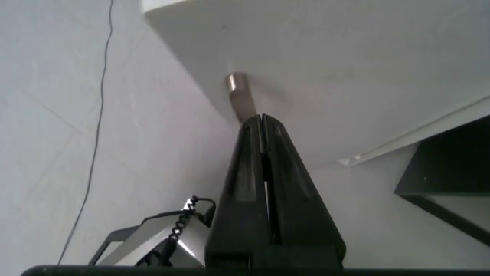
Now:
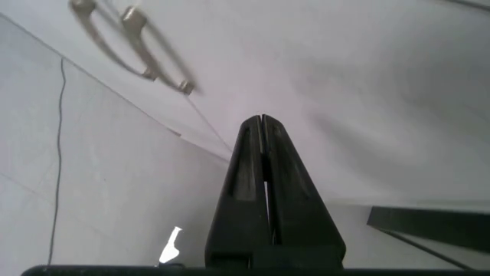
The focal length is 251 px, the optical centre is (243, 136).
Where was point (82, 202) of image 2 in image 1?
[119, 143]
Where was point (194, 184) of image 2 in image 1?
[226, 137]
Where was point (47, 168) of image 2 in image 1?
[89, 109]
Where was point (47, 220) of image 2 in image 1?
[86, 156]
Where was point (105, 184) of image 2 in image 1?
[142, 129]
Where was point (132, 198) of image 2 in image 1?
[165, 144]
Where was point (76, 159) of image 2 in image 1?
[117, 104]
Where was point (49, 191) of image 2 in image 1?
[90, 130]
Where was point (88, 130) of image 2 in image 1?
[130, 78]
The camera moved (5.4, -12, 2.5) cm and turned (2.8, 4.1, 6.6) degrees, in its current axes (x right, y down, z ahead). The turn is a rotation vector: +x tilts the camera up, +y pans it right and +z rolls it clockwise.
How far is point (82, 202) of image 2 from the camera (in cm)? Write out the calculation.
In image 1: (119, 143)
Lens distortion: small
With the camera's turn undone = (119, 143) rotated by (-2.8, -4.1, -6.6) degrees = (98, 172)
Parallax in y = 172 - 202 = -30 px
Pixels from centre = 172 - 136 = 36 px
Depth = (focal length * move down - pixels from centre * move ahead) / parallax = (251 * (-12) - 36 * 2.5) / (-30) = (-3012 - 90) / (-30) = -3102 / (-30) = 103.4 cm
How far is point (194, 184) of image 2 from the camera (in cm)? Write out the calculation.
In image 1: (226, 137)
Lens distortion: small
With the camera's turn undone = (226, 137) rotated by (-2.8, -4.1, -6.6) degrees = (209, 152)
Parallax in y = 152 - 184 = -32 px
Pixels from centre = 152 - 136 = 16 px
Depth = (focal length * move down - pixels from centre * move ahead) / parallax = (251 * (-12) - 16 * 2.5) / (-32) = (-3012 - 40) / (-32) = -3052 / (-32) = 95.4 cm
